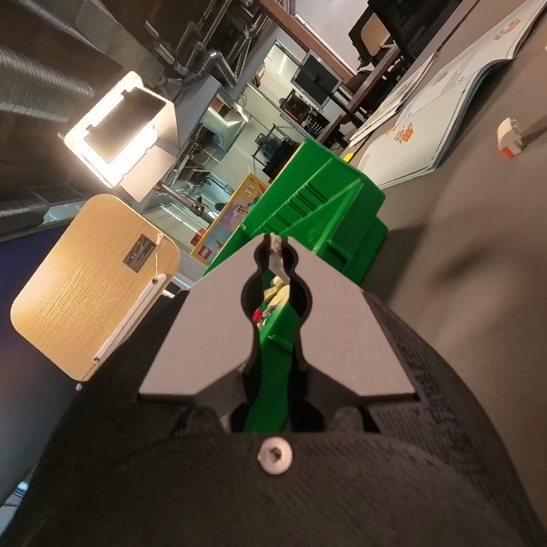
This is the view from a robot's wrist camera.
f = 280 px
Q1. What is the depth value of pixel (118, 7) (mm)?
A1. Approximately 3006 mm.

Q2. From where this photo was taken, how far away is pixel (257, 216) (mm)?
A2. Roughly 374 mm.

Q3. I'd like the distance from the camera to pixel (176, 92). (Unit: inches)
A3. Approximately 169.7 in.

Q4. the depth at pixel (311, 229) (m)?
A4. Somewhere near 0.290 m.

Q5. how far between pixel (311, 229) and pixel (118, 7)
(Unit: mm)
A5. I'd say 4335 mm.

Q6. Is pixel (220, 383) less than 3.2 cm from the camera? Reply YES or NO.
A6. NO

